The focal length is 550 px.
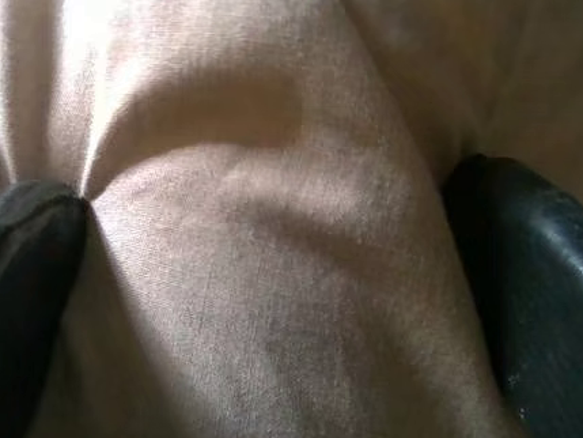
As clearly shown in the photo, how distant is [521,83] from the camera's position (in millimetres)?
92

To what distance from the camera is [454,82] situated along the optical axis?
85mm

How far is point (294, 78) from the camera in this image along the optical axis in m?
0.075

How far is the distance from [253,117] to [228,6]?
0.016 metres

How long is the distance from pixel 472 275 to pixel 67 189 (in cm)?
6.6

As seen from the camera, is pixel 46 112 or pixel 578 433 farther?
pixel 46 112

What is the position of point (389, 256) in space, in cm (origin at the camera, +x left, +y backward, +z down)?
(-1.3, -7.3, 0.5)

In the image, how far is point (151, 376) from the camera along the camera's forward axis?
0.075 m

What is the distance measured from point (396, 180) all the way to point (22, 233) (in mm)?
51

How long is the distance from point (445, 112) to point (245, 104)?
0.103 ft

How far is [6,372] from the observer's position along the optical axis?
0.068 meters

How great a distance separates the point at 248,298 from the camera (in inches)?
2.91

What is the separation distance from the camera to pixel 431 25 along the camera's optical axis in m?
0.080

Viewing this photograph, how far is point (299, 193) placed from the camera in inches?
2.94

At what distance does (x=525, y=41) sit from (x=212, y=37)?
0.051 metres

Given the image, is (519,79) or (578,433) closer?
(578,433)

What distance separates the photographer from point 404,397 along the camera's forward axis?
0.239 feet

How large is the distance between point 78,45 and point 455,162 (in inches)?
2.56

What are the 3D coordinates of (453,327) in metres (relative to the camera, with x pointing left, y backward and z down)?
(-0.021, -0.075, 0.014)

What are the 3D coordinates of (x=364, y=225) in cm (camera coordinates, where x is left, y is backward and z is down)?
(-1.0, -7.3, 0.1)

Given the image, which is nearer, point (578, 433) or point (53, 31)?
point (578, 433)
